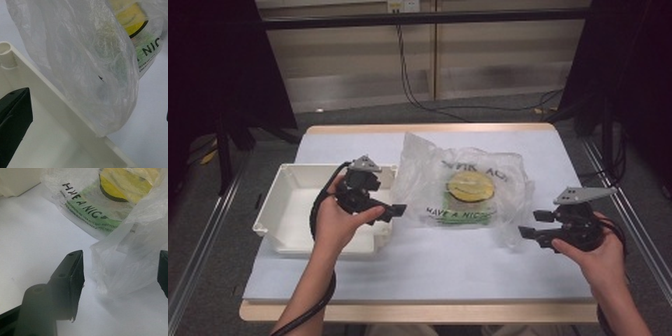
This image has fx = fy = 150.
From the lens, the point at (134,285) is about 6.9 inches away.
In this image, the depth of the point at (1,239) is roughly 10.9 inches.
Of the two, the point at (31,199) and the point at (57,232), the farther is the point at (31,199).
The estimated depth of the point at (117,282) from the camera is 7.0 inches.
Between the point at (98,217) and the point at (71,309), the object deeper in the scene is the point at (98,217).
